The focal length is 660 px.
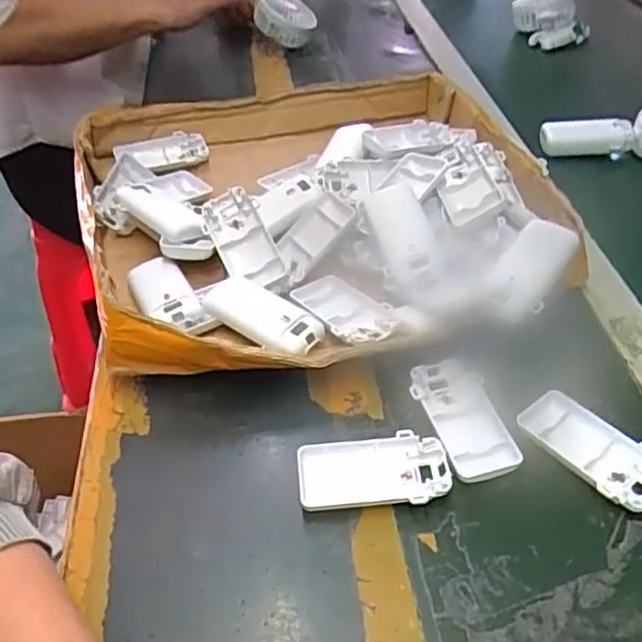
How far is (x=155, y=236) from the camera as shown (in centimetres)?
57.1

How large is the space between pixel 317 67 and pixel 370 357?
23.86 inches

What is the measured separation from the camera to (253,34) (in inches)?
34.71

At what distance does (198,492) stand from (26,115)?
0.734 meters

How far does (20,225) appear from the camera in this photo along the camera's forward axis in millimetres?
1670

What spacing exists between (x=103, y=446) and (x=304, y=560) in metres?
0.161

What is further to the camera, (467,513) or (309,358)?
(309,358)

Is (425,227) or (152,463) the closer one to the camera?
(152,463)

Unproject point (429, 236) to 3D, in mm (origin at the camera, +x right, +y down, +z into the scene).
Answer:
(89, -69, 538)

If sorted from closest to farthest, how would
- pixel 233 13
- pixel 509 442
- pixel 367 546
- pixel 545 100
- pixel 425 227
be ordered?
pixel 367 546 → pixel 509 442 → pixel 425 227 → pixel 233 13 → pixel 545 100

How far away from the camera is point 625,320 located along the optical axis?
518 millimetres

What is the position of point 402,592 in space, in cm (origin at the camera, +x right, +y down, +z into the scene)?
(4.6, 15.4, 37.5)

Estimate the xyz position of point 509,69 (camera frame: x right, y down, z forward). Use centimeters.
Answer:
(28.0, -37.5, 98.4)

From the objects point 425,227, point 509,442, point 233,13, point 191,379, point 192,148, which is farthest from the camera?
point 233,13

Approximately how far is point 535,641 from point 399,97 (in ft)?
1.848

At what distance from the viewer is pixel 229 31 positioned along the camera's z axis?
883mm

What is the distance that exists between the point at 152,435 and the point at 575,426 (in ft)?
0.941

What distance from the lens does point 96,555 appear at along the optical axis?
1.280 ft

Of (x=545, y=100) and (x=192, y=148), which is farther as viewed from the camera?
(x=545, y=100)

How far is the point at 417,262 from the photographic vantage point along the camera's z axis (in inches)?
20.40

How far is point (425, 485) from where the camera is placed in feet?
1.351

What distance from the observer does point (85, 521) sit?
410 millimetres

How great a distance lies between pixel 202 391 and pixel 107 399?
0.069m
